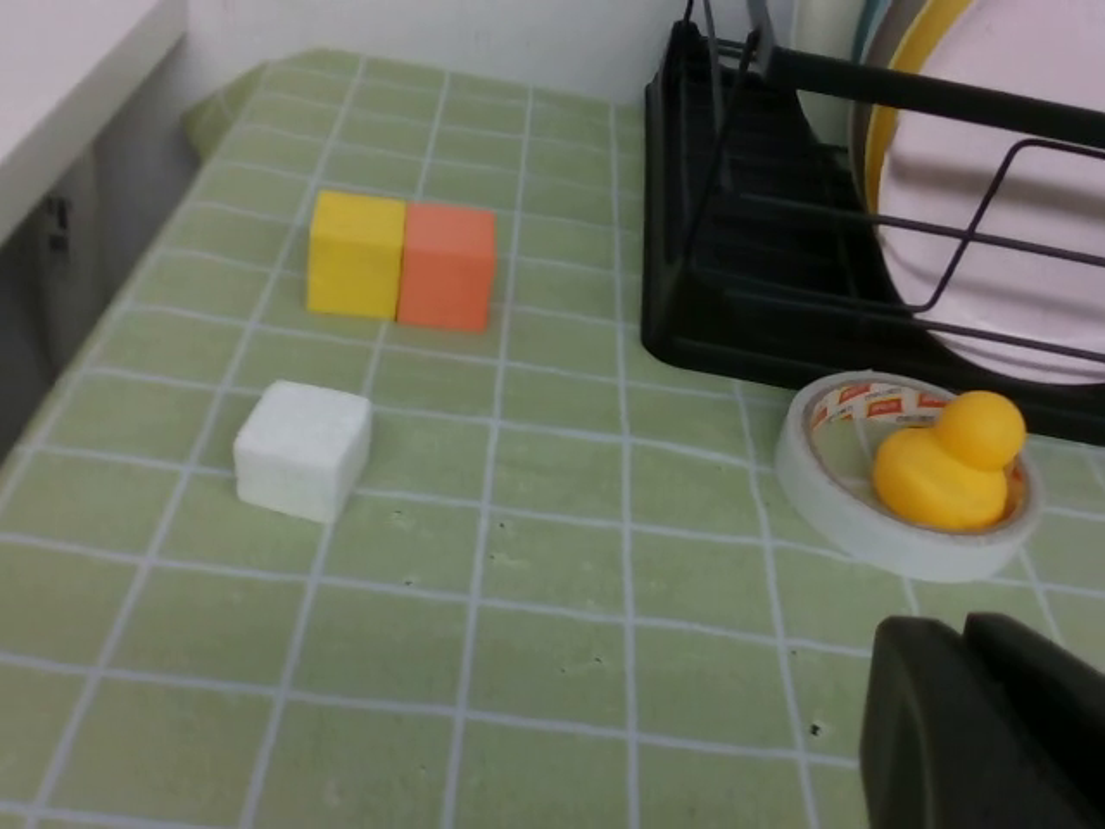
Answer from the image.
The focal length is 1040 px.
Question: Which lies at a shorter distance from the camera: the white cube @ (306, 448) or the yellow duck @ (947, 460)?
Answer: white cube

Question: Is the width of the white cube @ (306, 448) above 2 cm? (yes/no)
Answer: Yes.

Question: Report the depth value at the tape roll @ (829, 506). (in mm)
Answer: 330

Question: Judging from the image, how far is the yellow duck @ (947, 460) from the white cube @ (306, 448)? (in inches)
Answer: 7.9

